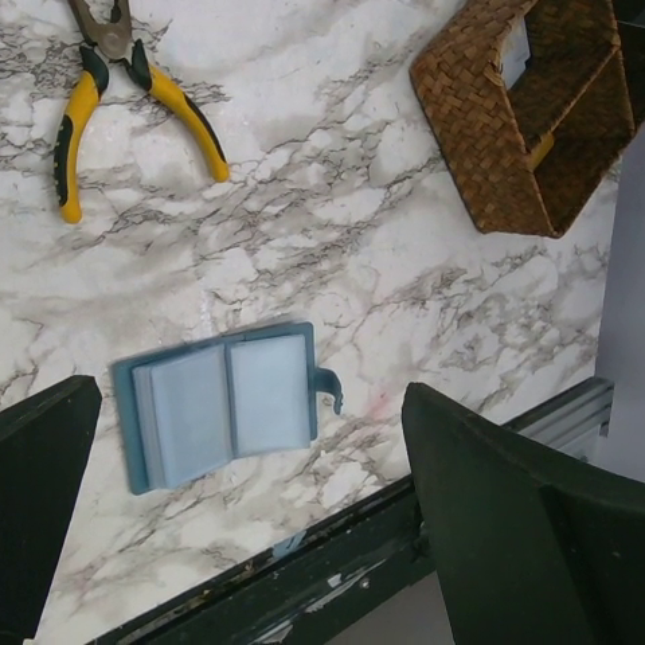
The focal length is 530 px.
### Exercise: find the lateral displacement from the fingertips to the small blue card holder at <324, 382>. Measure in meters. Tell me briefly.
0.053 m right to line up with the small blue card holder at <324, 382>.

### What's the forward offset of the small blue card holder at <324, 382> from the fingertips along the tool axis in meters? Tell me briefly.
Around 0.160 m to go.

